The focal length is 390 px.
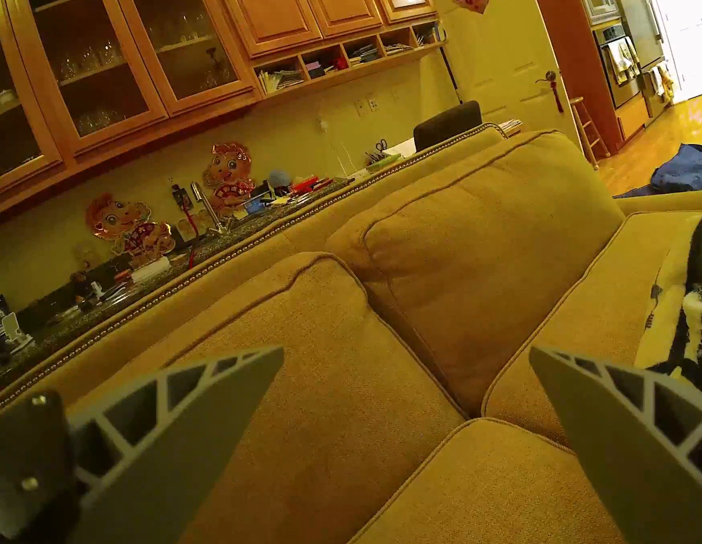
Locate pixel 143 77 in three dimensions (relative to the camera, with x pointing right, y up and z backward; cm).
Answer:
(-87.2, 78.7, -153.8)

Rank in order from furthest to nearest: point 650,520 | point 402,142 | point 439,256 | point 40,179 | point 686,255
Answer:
point 402,142
point 40,179
point 439,256
point 686,255
point 650,520

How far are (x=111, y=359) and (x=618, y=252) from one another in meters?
0.84

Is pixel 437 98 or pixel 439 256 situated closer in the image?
pixel 439 256

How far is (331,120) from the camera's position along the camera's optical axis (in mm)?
2272

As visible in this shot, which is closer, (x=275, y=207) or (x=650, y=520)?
(x=650, y=520)

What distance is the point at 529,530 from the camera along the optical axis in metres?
0.30

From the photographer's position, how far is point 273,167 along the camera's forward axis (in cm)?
213.2

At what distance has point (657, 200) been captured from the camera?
30.24 inches

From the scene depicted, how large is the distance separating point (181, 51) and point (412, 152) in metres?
1.23

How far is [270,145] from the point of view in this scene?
6.941 feet

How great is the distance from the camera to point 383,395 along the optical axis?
48.4 cm

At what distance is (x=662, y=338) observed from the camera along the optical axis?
0.32 metres

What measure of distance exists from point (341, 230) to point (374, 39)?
6.301 ft

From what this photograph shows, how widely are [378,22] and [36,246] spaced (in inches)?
80.91

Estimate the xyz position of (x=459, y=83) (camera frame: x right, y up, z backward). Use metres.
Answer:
(0.790, 1.405, -2.725)

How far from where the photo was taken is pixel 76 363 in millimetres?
565

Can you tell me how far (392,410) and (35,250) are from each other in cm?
186.9

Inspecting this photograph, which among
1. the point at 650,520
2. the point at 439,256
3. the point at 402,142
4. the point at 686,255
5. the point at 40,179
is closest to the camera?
the point at 650,520

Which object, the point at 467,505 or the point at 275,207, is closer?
the point at 467,505

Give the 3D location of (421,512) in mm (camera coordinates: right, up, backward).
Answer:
(67, -244, -382)

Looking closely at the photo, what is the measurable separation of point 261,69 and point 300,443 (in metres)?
1.84

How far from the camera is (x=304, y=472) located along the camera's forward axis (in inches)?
16.44
